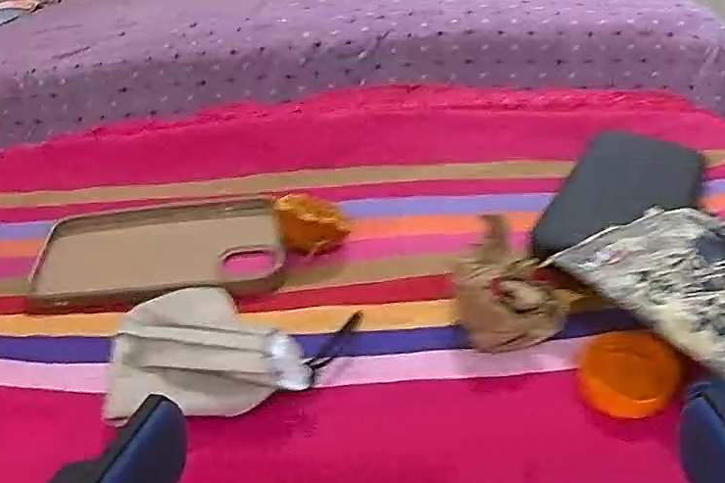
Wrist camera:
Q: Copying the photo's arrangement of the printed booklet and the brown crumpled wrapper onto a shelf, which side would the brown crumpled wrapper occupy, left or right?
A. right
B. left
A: B
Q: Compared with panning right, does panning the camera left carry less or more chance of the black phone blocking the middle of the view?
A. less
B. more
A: A
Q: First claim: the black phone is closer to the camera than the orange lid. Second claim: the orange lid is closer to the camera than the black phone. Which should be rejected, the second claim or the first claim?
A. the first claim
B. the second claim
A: A
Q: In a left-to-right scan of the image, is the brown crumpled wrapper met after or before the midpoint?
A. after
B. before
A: A
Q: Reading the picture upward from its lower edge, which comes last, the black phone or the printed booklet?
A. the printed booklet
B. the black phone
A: B
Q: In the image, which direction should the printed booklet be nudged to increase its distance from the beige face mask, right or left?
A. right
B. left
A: A
